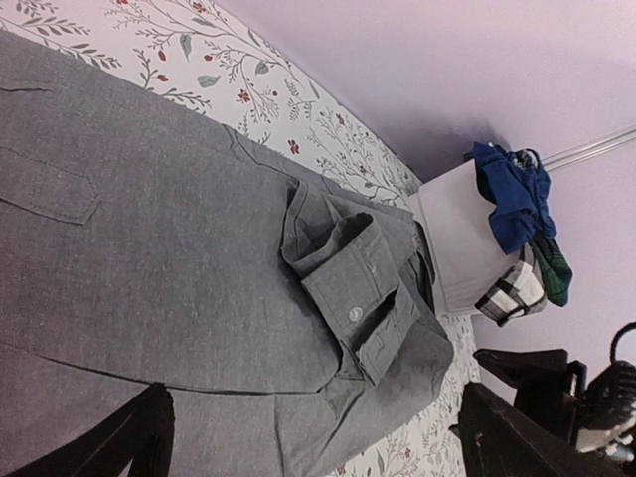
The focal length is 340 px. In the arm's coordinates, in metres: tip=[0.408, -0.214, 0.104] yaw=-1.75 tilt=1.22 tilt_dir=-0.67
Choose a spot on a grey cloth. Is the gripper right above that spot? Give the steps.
Grey cloth: at (175, 255)
Going straight down, the gripper lands at: (172, 397)
Offset right in the image ≈ -0.012 m
Offset up in the image ≈ 0.071 m
Image right, in the arm's axes = (cos(yaw), sin(yaw)) = (cos(-1.75), sin(-1.75)) = (-0.178, -0.984)
Image up, in the arm's axes = (-sin(yaw), cos(yaw)) = (0.984, -0.178)
Move = offset right · image right + offset up · image up = -0.012 · (-0.178, -0.984) + 0.071 · (0.984, -0.178) = (0.072, -0.001) m
New position = tip + move = (0.408, -0.214) + (0.072, -0.001) = (0.480, -0.215) m
Length of the move = √(0.072² + (-0.001)²) = 0.072 m
Lined up (within 0.02 m)? 0.072 ≥ 0.02, so no
